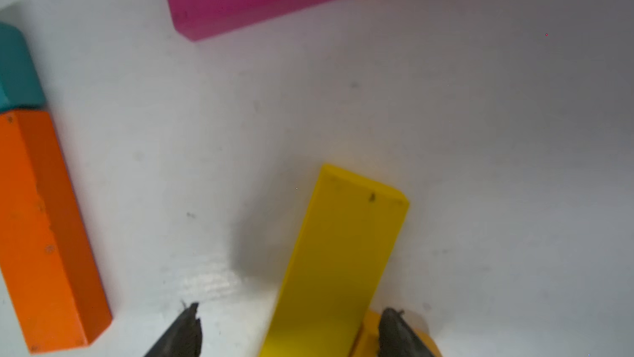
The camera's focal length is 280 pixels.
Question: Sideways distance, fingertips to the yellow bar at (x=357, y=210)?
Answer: 2.0 centimetres to the right.

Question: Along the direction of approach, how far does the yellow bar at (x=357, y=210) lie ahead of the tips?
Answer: About 1.5 centimetres.

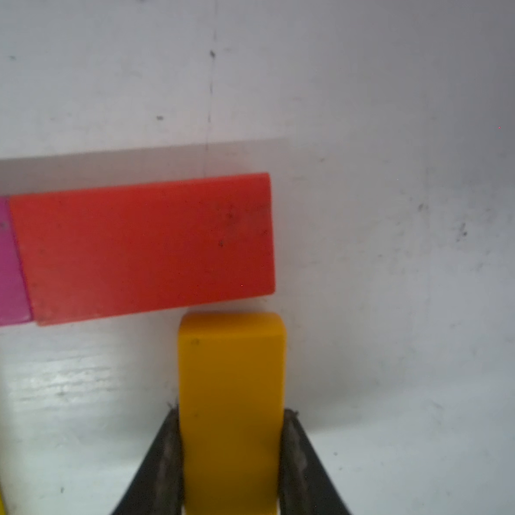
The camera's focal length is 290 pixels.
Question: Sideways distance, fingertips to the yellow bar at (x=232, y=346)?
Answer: 0.3 centimetres to the left.

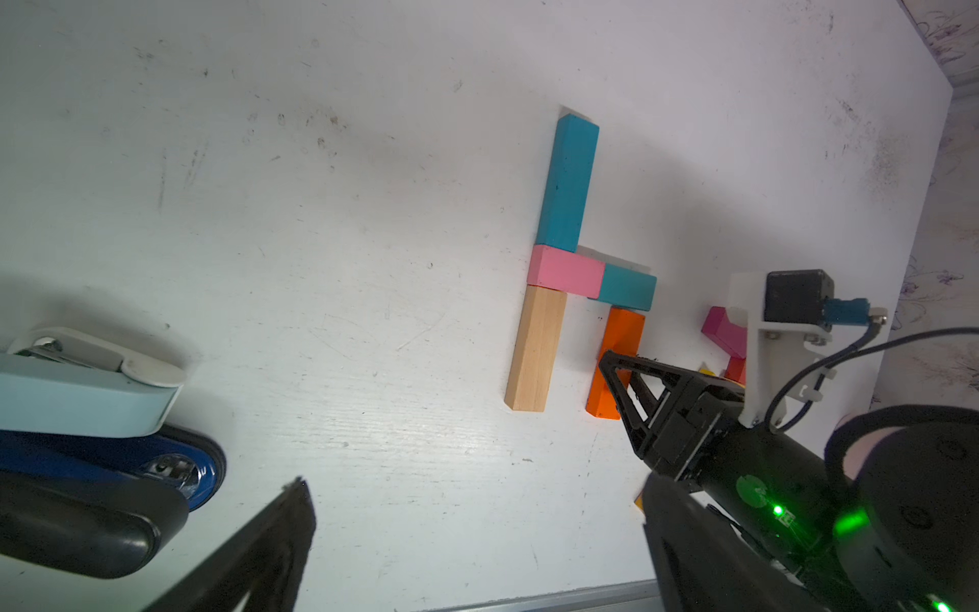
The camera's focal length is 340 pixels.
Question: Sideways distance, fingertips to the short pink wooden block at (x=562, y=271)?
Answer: 5.9 centimetres to the right.

